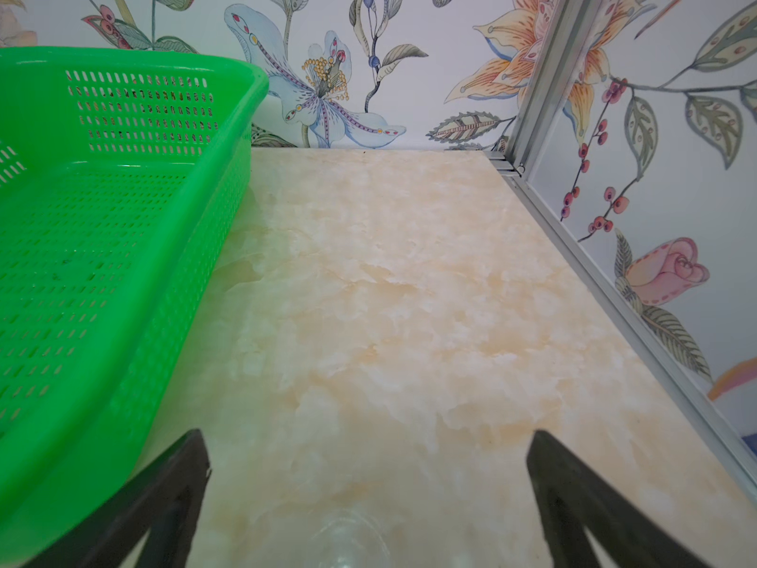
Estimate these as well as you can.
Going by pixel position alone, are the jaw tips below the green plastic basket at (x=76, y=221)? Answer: yes
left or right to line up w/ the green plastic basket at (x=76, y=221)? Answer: left
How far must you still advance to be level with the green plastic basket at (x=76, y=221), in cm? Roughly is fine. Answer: 19 cm
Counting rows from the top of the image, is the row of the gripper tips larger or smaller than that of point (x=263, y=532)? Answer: smaller
